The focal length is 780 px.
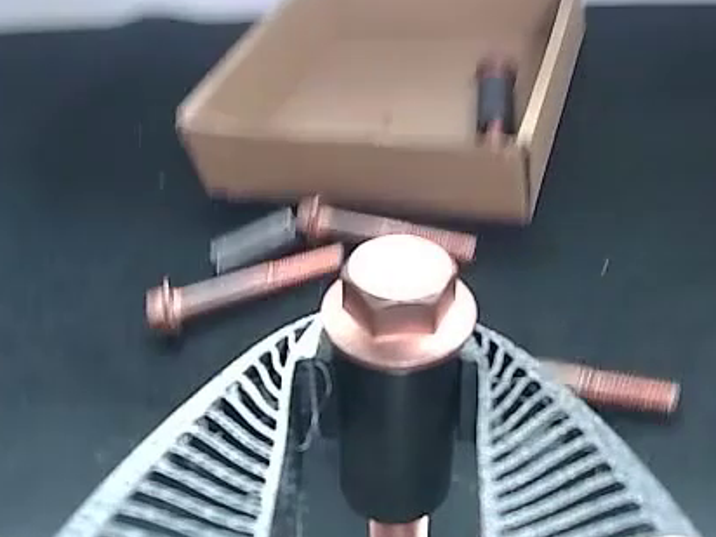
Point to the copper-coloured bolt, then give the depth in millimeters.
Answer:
[395,304], 114 millimeters

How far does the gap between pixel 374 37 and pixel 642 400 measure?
276 mm

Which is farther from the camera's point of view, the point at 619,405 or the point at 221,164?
the point at 221,164

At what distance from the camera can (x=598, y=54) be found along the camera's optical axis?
39.1 cm

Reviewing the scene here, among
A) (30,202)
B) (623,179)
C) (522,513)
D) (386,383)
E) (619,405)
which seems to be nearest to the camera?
(522,513)

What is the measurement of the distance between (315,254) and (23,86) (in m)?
0.271

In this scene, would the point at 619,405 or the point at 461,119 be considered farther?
the point at 461,119

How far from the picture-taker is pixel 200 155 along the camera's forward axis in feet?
1.143

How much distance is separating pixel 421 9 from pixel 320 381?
344 millimetres

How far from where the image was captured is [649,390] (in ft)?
0.787

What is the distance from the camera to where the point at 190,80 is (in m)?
0.452

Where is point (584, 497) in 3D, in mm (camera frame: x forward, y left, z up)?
(94, -27, -27)

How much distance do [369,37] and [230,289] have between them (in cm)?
20.2

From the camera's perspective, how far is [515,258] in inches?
11.86

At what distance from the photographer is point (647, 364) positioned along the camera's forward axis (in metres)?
0.254

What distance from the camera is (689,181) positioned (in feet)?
1.021

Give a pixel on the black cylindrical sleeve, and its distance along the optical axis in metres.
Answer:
[395,409], 0.122 metres

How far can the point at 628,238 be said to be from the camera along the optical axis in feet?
0.970

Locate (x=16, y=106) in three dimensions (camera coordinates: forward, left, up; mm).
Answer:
(468, 194, 93)
